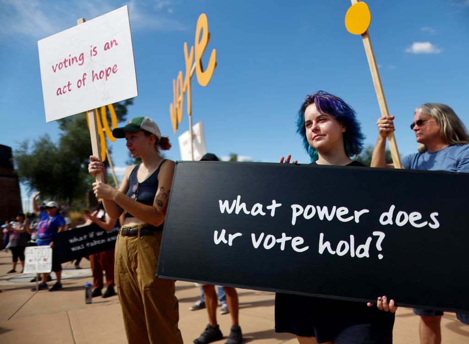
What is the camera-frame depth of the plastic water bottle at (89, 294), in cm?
485.5
